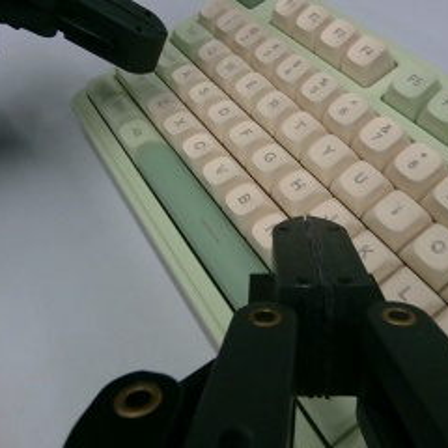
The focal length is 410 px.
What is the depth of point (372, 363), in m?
0.063
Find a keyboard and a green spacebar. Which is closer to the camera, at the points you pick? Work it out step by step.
Keyboard: pixel (288, 120), depth: about 17.5 cm
Green spacebar: pixel (223, 249), depth: about 15.1 cm
Comparison: 15.1 < 17.5
Closer: green spacebar
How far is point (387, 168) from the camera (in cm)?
15.5
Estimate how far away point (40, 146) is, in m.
0.243
